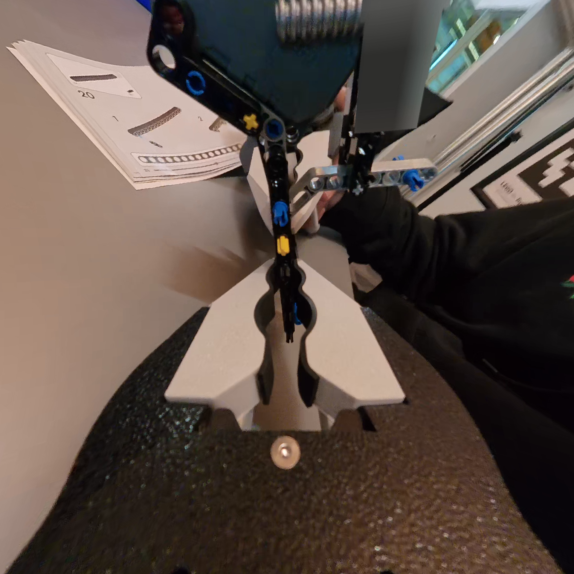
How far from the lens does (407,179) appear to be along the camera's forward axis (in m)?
0.10

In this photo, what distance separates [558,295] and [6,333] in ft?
1.30

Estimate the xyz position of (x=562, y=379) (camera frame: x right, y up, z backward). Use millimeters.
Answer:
(231, -78, -201)

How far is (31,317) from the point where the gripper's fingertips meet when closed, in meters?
0.12

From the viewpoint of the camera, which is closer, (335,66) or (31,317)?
(335,66)

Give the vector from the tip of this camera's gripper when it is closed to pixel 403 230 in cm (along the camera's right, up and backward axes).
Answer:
(17.0, 6.8, -19.8)

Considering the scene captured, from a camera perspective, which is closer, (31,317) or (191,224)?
(31,317)

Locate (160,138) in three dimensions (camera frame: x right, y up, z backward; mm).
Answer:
(-113, 133, -216)

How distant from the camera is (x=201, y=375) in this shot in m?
0.07

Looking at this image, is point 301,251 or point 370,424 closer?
point 370,424

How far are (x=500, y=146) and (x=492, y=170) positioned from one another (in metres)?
2.77

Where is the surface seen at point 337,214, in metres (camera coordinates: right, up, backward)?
(0.067, 0.096, -0.320)

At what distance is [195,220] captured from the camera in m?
0.20

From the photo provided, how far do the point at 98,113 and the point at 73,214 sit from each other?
0.11 m

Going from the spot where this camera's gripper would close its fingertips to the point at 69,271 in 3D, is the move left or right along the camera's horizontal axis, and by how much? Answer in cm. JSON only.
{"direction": "left", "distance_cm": 11.1}

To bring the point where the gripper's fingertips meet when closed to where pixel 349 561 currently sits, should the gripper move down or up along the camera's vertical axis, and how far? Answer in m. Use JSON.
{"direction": "down", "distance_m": 0.057}

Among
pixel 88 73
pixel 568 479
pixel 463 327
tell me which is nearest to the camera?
pixel 568 479

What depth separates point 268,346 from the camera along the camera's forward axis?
8.0 centimetres

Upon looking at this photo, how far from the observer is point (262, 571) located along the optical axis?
0.120 ft

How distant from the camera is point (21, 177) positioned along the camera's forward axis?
0.13 m

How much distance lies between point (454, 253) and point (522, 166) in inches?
21.31

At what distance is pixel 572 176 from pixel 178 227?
849mm

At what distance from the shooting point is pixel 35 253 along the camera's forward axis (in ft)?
0.39

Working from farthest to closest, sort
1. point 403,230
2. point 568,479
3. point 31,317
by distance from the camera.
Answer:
1. point 403,230
2. point 568,479
3. point 31,317

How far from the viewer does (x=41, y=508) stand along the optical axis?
0.273ft

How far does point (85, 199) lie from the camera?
147 mm

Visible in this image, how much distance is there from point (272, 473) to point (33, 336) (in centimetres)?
12.1
